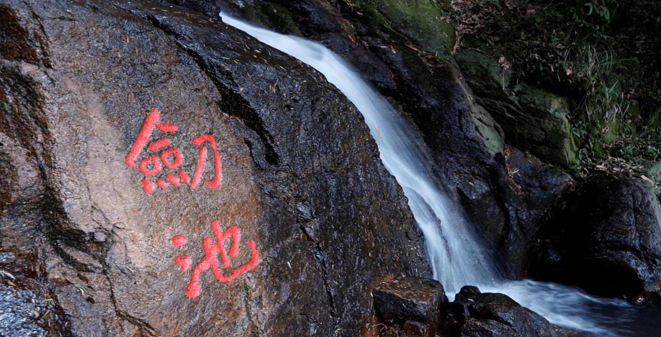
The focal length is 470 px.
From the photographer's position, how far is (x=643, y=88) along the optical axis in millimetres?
8031

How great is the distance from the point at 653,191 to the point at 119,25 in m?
6.52

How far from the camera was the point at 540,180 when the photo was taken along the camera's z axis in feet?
19.5

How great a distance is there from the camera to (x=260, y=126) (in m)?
3.16

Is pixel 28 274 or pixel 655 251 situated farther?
pixel 655 251

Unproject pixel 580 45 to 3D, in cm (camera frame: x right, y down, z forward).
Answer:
(382, -188, 719)

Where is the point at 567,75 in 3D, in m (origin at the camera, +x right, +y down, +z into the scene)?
(3.44, -1.35, 6.81)

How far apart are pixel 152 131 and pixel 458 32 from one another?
583 centimetres

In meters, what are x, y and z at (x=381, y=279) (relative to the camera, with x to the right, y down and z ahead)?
(0.40, 0.87, 3.69)

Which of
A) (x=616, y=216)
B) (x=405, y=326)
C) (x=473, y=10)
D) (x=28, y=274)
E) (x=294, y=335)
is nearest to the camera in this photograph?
(x=28, y=274)

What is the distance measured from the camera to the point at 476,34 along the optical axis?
726cm

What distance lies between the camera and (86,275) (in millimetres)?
2254

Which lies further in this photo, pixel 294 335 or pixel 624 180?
pixel 624 180

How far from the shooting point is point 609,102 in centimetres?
732

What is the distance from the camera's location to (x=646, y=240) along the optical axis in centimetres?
525

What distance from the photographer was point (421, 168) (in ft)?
17.7

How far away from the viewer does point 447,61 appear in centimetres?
636

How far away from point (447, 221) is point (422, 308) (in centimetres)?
191

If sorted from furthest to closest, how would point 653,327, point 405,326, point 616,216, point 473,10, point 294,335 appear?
1. point 473,10
2. point 616,216
3. point 653,327
4. point 405,326
5. point 294,335

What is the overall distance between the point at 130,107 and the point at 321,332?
1.83 m

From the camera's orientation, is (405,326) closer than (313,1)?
Yes

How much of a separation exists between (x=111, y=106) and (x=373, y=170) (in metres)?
2.19

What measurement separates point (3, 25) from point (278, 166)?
1.68 m
